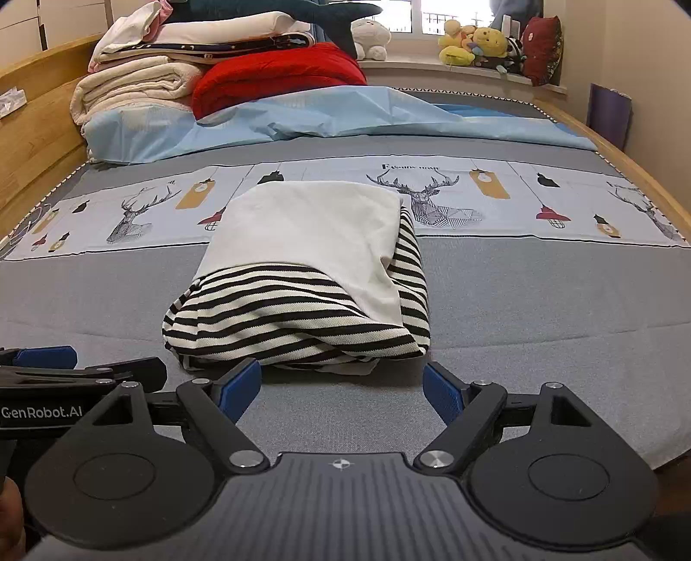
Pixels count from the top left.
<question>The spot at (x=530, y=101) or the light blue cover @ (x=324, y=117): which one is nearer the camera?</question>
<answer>The light blue cover @ (x=324, y=117)</answer>
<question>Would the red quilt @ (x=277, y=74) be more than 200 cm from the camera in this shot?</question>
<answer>Nope</answer>
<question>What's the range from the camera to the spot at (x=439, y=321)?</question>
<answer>37.3 cm</answer>
